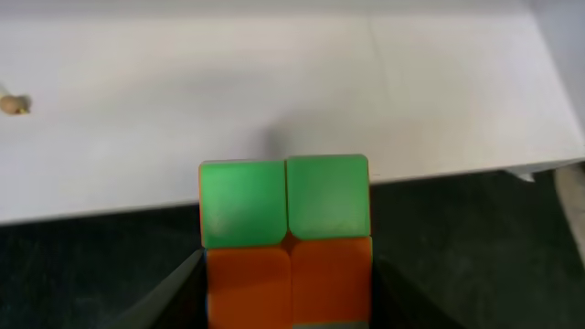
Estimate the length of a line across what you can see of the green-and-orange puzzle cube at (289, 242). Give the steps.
Actual span ≈ 4.6 cm
Edges: (203, 245), (370, 241)
Span in pixels = √((370 − 203)² + (245 − 241)²) = 167 px
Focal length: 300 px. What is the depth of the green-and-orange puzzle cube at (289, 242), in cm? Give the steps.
Distance = focal length × actual span / span in pixels = 300 × 4.6 / 167 = 8.3 cm
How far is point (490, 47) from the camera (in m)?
0.273
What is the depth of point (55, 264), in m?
0.254
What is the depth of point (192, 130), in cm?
20.6
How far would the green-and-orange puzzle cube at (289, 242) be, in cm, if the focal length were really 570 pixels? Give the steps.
Distance = focal length × actual span / span in pixels = 570 × 4.6 / 167 = 15.7 cm
